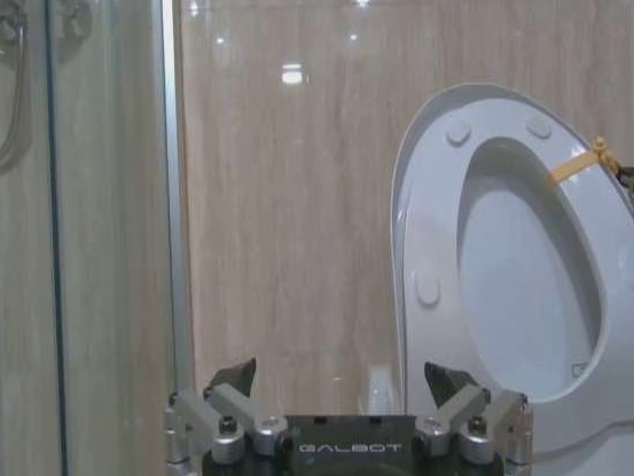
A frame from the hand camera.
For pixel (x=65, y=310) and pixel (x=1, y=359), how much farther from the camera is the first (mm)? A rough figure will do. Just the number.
68
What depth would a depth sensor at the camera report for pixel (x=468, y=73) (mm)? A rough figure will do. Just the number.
861
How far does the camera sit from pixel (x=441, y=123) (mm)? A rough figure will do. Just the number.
568
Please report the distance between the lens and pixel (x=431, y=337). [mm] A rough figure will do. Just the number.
473
